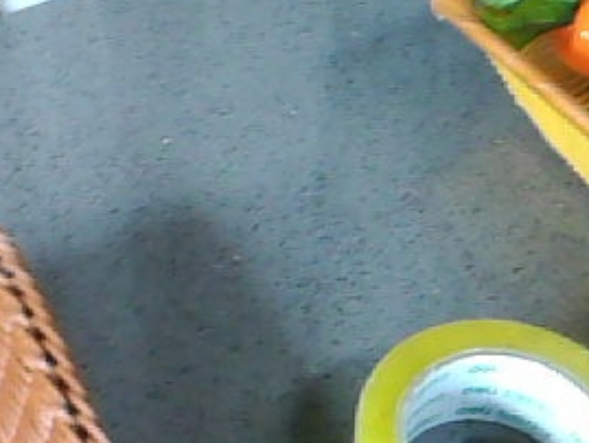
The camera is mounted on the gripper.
(1) Check whether the distance from the camera to the point at (106, 246) is below 40 cm. (yes/no)
Solution: No
(2) What is the Euclidean distance between the point at (106, 246) and the point at (539, 99)?
Solution: 22.5 cm
(3) Not the pixel distance, the real one: how far is the point at (397, 327) from the point at (541, 211)?
Solution: 10.3 cm
